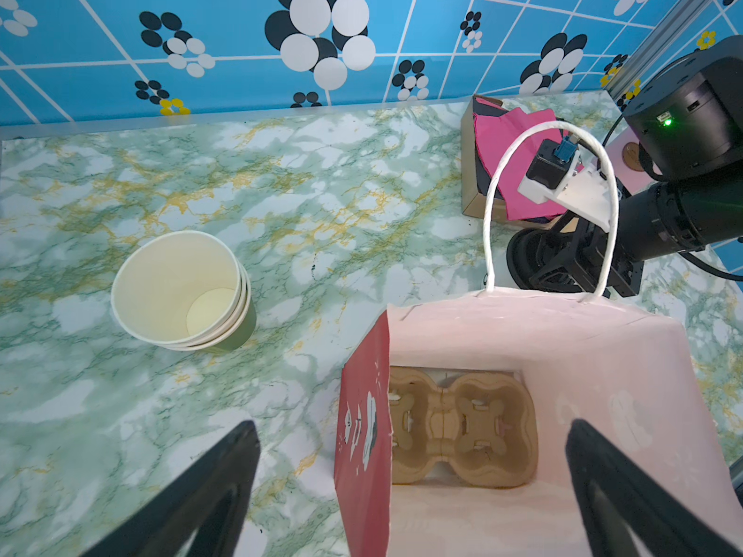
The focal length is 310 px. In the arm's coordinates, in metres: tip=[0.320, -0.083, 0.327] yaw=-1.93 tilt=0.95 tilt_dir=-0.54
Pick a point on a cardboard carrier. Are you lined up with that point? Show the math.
Cardboard carrier: at (462, 428)
Where the gripper would land, going straight down: (374, 432)
Gap right in the picture ≈ 0.134 m
Gap up in the picture ≈ -0.002 m
Picture right, in the arm's axes = (cos(yaw), sin(yaw)) = (cos(-1.93), sin(-1.93)) = (-0.352, -0.936)
Picture up, in the arm's axes = (-sin(yaw), cos(yaw)) = (0.936, -0.352)
Move = gap right × picture right + gap up × picture up = 0.134 × (-0.352, -0.936) + (-0.002) × (0.936, -0.352) = (-0.049, -0.125) m
Target = tip + move = (0.320, -0.083) + (-0.049, -0.125) = (0.271, -0.208) m
Length of the move = √((-0.049)² + (-0.125)²) = 0.134 m
Lined up (within 0.02 m)? 0.134 ≥ 0.02, so no
